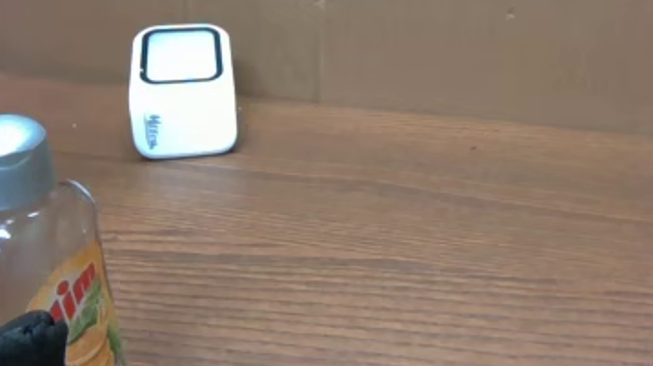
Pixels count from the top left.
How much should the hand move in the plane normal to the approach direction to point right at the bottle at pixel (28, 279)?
left: 0.129 m / down: 0.069 m
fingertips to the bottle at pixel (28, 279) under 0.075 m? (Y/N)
N
